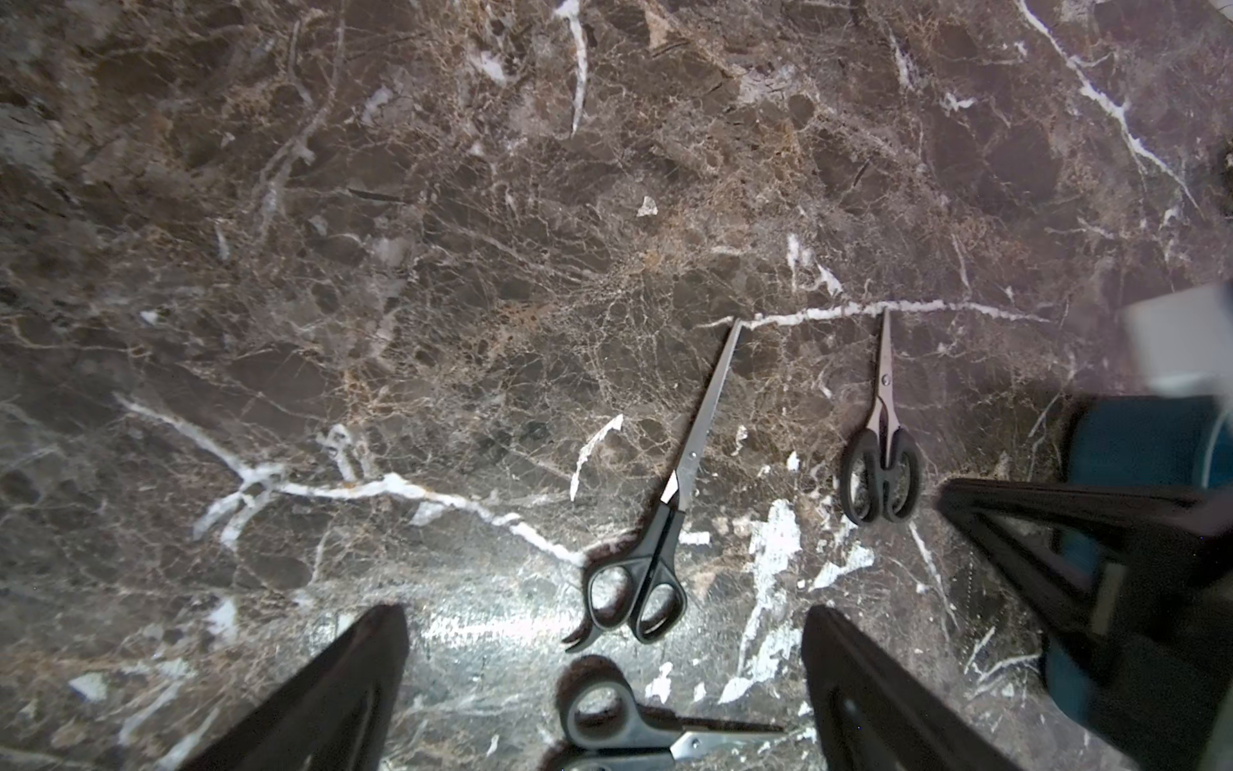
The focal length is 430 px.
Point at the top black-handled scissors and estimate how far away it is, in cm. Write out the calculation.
Position in the image: (880, 464)
Edges: (877, 516), (890, 331)
Size in the image = √((890 − 877)² + (516 − 331)²) = 185 px
Actual size ≈ 10.2 cm
Depth = focal length × actual size ÷ size in the image = 430 × 10.2 ÷ 185 = 23.7 cm
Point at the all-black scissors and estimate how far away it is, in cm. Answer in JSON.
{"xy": [627, 740], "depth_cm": 19.9}
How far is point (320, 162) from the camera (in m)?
0.156
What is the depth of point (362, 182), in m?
0.161
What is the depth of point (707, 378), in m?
0.213
